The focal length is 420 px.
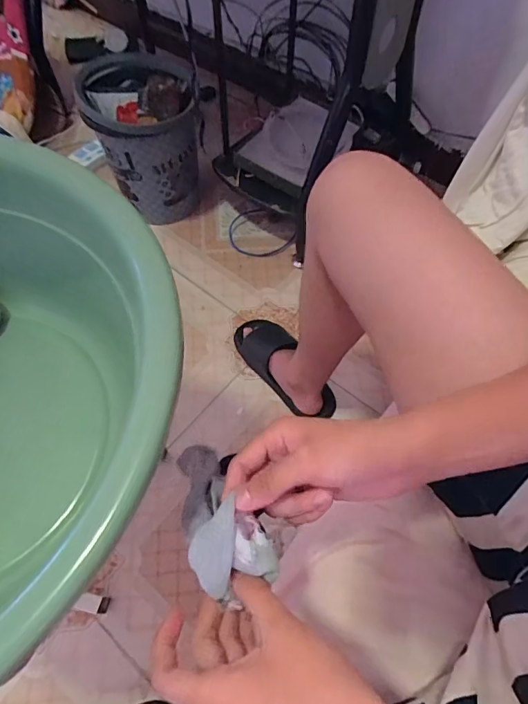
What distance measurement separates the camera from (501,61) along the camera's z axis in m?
0.920

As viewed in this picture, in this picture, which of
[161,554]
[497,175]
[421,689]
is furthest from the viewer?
[161,554]

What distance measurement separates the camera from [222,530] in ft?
0.944

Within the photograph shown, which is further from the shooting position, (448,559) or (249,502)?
(448,559)

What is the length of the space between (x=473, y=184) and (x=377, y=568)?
606 millimetres

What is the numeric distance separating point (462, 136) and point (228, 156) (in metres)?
0.654

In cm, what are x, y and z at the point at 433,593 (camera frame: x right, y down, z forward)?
(16.3, 23.1, 40.4)

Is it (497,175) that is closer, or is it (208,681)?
(208,681)

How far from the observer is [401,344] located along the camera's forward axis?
1.341ft

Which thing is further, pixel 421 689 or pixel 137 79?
pixel 137 79

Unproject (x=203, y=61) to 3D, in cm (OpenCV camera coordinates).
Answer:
(-23.6, -113.3, 164.4)

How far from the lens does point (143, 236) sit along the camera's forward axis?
32.8 centimetres

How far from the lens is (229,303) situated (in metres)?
1.067

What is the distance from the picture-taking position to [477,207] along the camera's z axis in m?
0.687

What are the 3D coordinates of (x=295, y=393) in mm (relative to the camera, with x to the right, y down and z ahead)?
(62, 81, 831)

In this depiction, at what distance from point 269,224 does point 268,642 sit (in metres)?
1.106

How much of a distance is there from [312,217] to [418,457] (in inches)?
11.16

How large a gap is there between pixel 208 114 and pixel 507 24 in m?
0.993

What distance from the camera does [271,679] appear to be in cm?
24.2

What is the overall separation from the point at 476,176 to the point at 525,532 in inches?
21.88

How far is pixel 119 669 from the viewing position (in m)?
0.674

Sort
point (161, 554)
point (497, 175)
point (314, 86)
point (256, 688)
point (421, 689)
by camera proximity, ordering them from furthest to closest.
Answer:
point (314, 86)
point (161, 554)
point (497, 175)
point (421, 689)
point (256, 688)

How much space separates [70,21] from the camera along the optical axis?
2.027 metres
